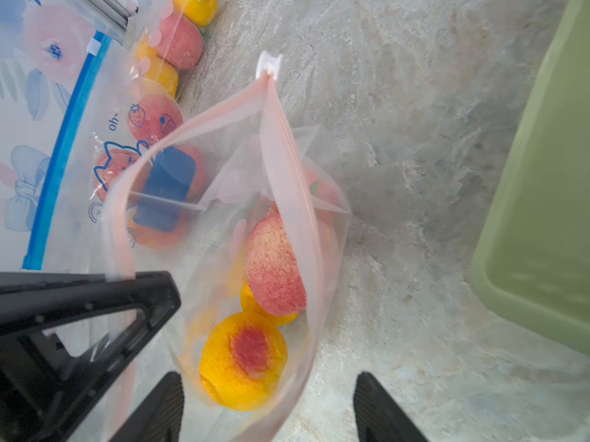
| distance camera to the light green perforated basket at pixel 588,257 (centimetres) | 18.4 |
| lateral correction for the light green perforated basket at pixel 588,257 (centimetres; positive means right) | +20.1 |
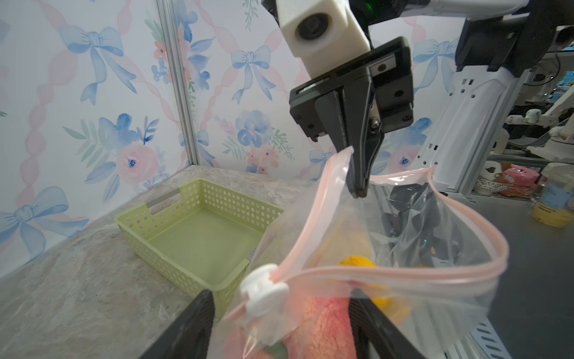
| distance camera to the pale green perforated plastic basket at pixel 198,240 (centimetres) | 46.3 |
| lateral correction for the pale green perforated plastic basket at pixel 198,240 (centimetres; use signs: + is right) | -19.5 |
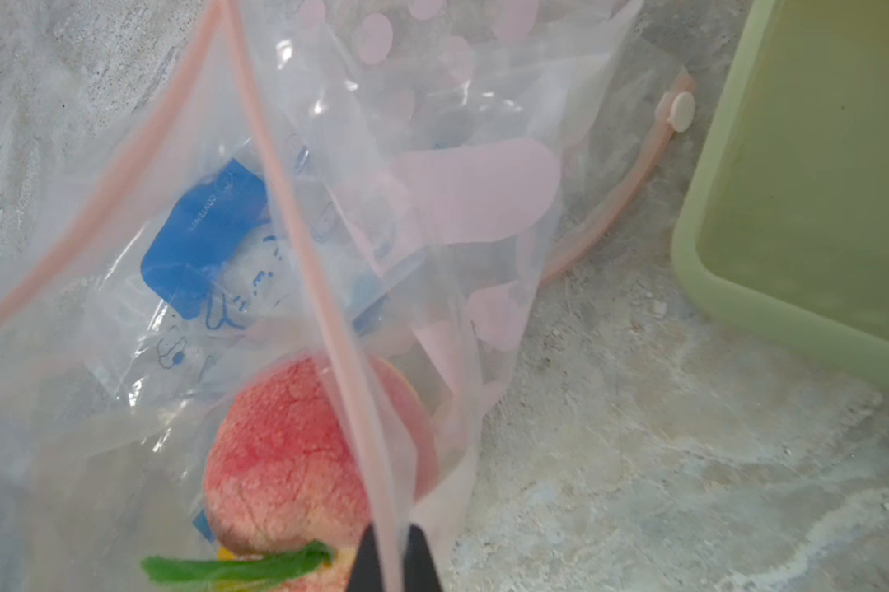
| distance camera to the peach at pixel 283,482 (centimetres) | 14.2 |
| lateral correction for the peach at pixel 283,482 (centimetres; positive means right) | -3.1 |
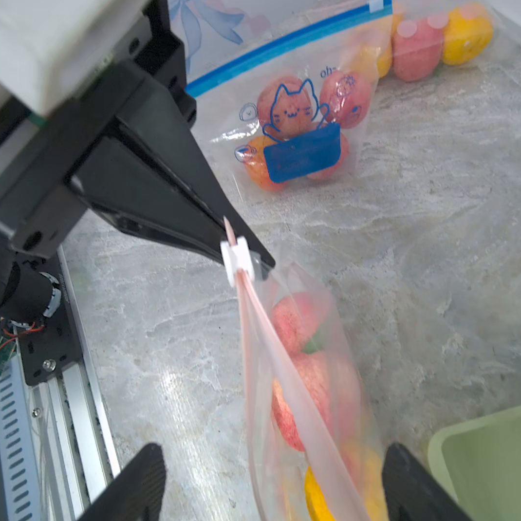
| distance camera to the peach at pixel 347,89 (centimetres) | 35.4 |
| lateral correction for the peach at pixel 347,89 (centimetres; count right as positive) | +7.4 |
